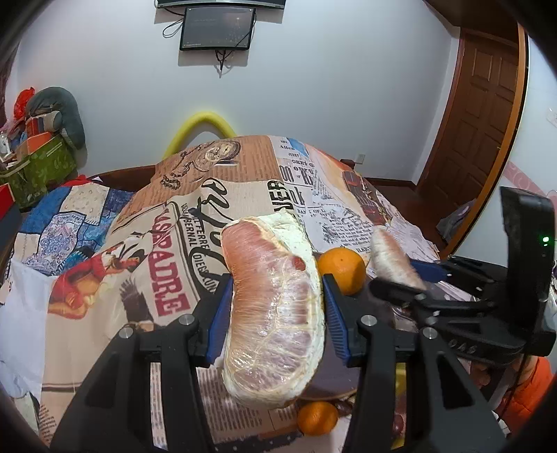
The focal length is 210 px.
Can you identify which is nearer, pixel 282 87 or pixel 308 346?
pixel 308 346

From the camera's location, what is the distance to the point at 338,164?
611mm

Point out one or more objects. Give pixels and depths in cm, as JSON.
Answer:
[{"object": "dark plate", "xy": [334, 376], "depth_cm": 16.9}]

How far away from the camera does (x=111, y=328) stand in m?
0.158

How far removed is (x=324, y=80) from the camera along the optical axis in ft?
3.896

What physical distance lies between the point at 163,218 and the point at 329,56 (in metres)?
1.426

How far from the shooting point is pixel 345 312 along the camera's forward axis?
0.081 meters

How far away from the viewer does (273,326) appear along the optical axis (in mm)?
88

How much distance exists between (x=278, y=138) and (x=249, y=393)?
0.636 meters

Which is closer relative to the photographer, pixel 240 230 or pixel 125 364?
pixel 125 364

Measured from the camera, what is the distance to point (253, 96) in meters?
1.161

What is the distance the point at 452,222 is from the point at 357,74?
4.477 feet

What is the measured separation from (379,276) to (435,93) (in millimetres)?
2305

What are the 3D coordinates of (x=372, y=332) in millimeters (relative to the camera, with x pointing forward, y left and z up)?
(67, -34, -40)

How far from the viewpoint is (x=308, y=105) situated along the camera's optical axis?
1.290m

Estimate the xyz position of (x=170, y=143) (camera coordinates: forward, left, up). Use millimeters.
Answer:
(1179, 701, 520)

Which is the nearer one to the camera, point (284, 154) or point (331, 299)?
point (331, 299)

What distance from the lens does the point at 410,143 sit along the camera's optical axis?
172.7 cm
